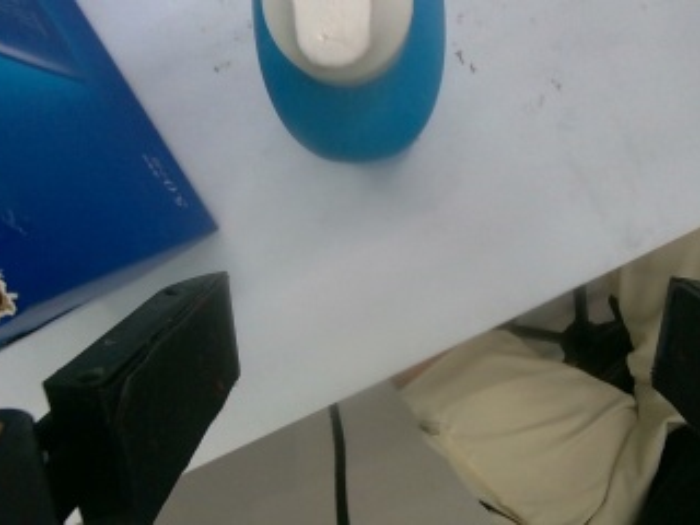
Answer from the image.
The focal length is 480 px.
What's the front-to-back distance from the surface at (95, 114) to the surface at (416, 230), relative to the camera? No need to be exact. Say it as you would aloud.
five centimetres

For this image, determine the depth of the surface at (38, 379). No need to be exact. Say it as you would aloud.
thirty-four centimetres

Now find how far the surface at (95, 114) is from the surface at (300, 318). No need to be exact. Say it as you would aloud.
sixteen centimetres

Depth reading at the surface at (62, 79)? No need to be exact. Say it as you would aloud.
twenty-four centimetres

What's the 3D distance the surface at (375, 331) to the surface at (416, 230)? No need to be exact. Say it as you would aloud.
seven centimetres

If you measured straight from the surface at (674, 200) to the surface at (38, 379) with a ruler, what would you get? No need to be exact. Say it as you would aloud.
forty-four centimetres

